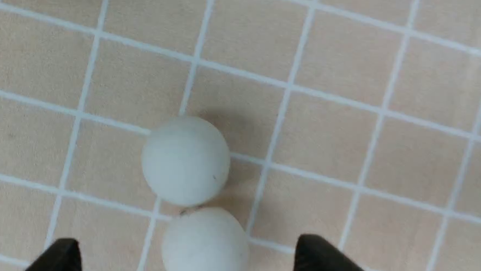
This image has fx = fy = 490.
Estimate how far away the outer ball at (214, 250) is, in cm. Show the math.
Physical size: about 3.8 cm
Opposite edges: (162, 256), (249, 247)
Apparent size = sqrt((249 - 162)^2 + (256 - 247)^2) = 87 px
Distance from the camera = focal length * physical size / apparent size = 490 * 3.8 / 87 = 21.4 cm
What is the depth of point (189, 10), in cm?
23.1
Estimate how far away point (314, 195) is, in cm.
24.6
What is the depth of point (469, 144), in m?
0.246
